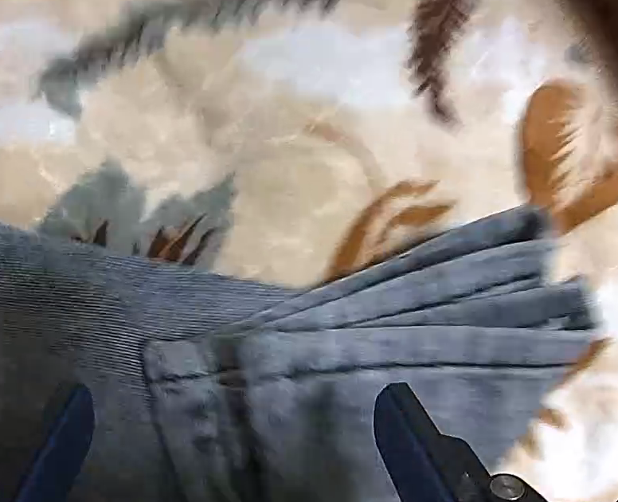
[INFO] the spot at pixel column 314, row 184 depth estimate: 7.8in
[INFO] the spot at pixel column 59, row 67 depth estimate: 8.6in
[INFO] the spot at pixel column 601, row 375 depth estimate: 8.7in
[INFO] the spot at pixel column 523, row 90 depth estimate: 12.2in
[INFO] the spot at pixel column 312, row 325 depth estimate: 7.0in
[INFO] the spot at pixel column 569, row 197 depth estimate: 10.7in
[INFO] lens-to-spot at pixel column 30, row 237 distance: 6.6in
